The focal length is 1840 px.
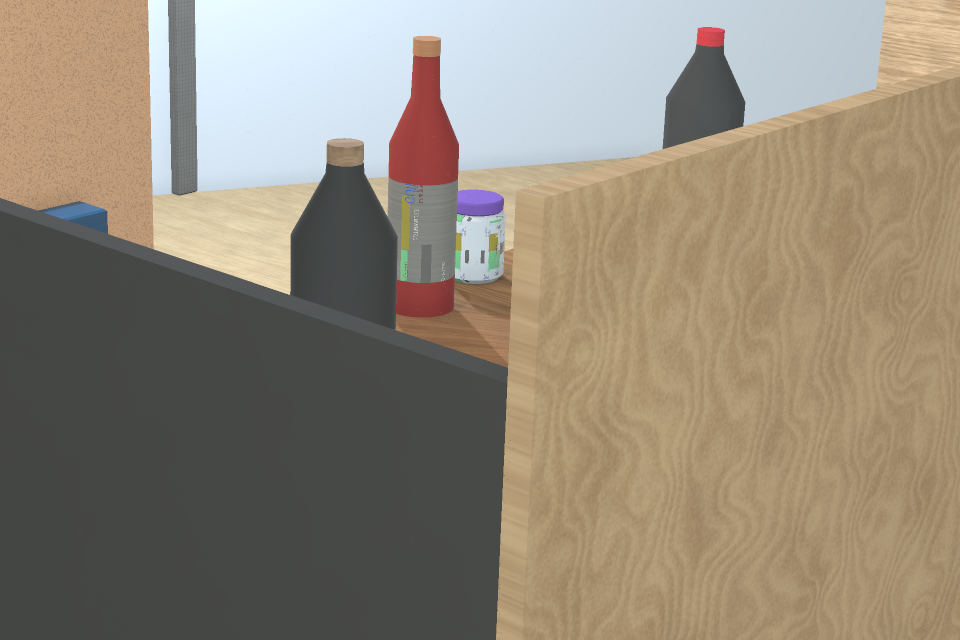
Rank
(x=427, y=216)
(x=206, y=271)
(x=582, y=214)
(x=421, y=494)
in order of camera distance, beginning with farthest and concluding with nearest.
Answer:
(x=427, y=216) > (x=206, y=271) > (x=421, y=494) > (x=582, y=214)

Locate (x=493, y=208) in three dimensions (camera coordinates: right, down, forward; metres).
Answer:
(0.016, -0.128, 2.124)

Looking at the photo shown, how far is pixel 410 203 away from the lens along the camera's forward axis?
1.982 metres

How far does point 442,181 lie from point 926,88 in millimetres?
741

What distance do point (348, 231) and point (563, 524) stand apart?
0.447 meters

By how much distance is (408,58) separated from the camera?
192.30 inches

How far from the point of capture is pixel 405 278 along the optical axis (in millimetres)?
2011

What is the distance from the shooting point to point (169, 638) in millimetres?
1337

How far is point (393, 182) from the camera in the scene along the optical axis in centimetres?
198.9

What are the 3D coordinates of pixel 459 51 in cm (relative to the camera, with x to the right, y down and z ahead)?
(-5.5, -71.9, 493.9)

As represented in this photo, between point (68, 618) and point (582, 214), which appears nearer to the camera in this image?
point (582, 214)

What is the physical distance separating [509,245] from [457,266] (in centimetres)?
227.8

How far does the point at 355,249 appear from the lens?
1.476 m

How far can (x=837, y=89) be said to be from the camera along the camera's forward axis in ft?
18.009

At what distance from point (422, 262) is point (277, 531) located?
80.3cm

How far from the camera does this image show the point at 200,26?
4.623 metres

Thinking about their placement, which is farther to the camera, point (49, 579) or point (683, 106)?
point (683, 106)
